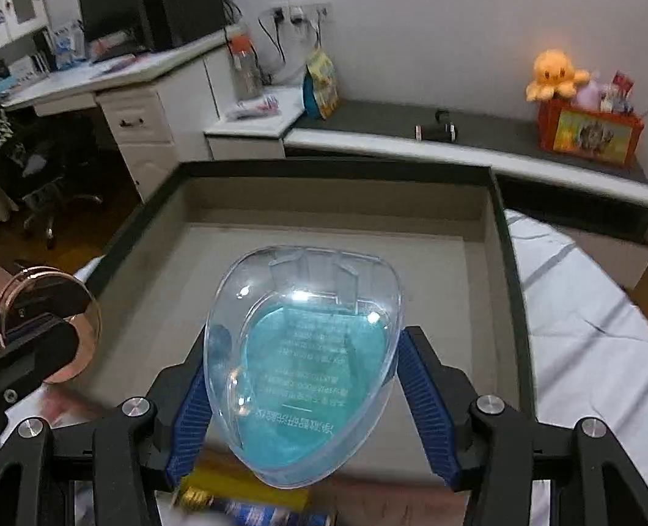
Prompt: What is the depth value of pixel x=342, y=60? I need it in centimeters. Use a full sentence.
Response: The range from the camera to pixel x=342, y=60 is 121.9 centimeters.

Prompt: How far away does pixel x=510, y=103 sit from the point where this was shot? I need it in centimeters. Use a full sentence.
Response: Pixel x=510, y=103 has a depth from the camera of 109.0 centimeters.

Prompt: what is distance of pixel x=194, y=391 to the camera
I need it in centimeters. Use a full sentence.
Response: Along the camera's viewing axis, pixel x=194, y=391 is 8.4 centimeters out.

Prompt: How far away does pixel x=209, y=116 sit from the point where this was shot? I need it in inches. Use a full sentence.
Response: The camera is separated from pixel x=209, y=116 by 47.2 inches.

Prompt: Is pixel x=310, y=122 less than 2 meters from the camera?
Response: yes

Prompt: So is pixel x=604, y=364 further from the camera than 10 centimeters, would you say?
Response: yes

